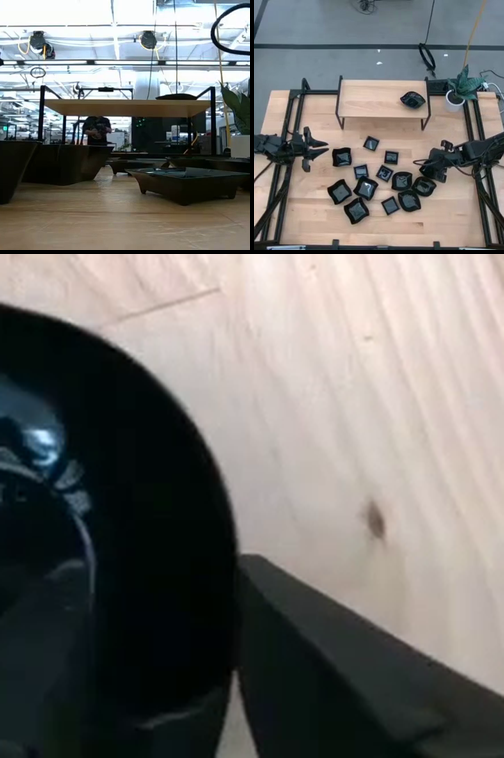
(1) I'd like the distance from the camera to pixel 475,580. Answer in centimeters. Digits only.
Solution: 13.5
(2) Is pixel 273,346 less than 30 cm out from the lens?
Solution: Yes
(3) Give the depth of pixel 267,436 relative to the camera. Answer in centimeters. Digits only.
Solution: 12.9
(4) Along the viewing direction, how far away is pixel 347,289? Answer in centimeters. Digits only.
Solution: 13.3
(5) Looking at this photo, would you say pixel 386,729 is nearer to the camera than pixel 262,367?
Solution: Yes
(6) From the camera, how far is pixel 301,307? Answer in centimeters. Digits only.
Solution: 13.2
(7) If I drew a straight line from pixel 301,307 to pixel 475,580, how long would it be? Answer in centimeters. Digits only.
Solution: 5.4
